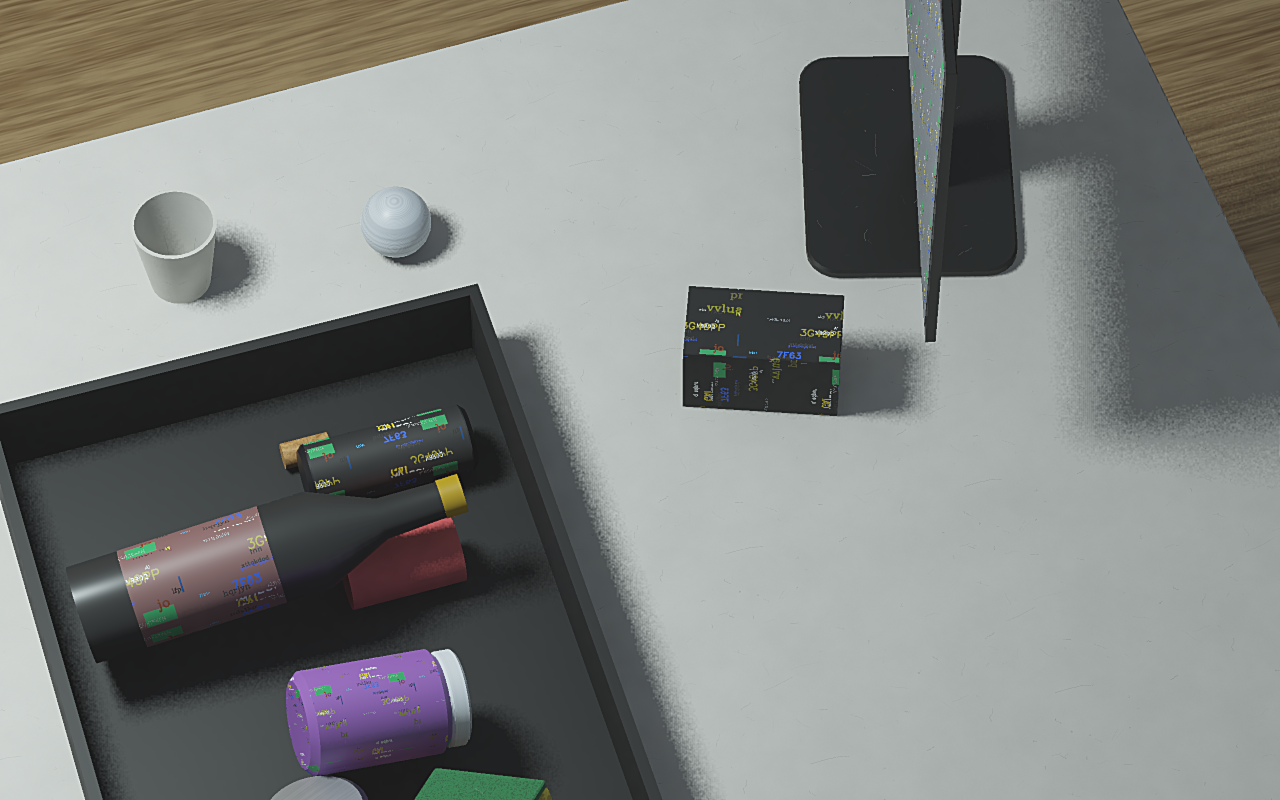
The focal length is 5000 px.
Taking depth into account, the box @ x=762, y=350 and the jar @ x=378, y=711 are 0.45 m apart.
Taking depth into account, pixel x=593, y=592 and the monitor @ x=903, y=161 are 0.48 m apart.
Taking depth into account, pixel x=321, y=697 and the cup @ x=176, y=243 are 0.51 m apart.
